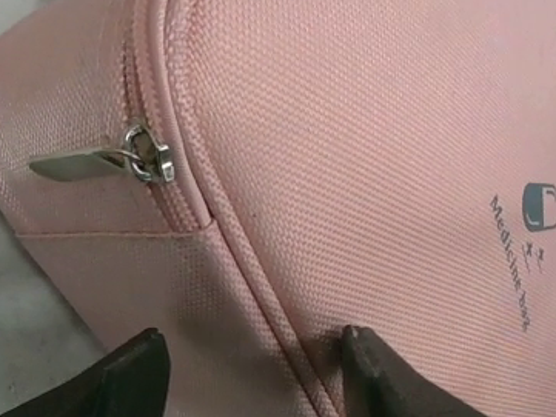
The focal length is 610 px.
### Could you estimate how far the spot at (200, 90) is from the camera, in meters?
0.117 metres.

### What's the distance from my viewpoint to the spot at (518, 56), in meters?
0.214 metres.

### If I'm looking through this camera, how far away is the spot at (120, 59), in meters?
0.118 metres.

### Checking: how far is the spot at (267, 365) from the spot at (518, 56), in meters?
0.146 metres.

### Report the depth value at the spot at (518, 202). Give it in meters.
0.207 metres.

